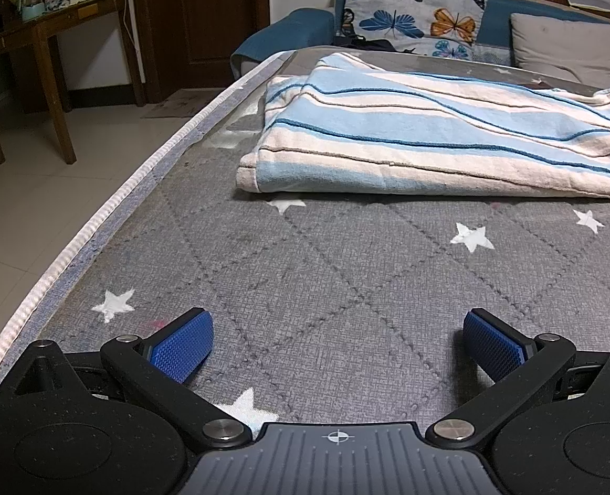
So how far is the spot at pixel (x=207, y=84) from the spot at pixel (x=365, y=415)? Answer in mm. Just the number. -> 2517
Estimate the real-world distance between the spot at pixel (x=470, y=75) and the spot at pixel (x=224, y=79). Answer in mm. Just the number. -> 2133
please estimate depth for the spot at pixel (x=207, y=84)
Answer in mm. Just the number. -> 2302
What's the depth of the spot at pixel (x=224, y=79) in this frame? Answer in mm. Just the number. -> 2260
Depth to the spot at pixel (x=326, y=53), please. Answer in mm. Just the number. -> 492
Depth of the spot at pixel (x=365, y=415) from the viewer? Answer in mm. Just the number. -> 129
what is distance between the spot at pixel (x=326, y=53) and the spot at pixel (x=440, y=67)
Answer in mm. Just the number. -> 156
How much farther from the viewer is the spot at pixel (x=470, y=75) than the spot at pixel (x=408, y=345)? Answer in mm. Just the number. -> 278
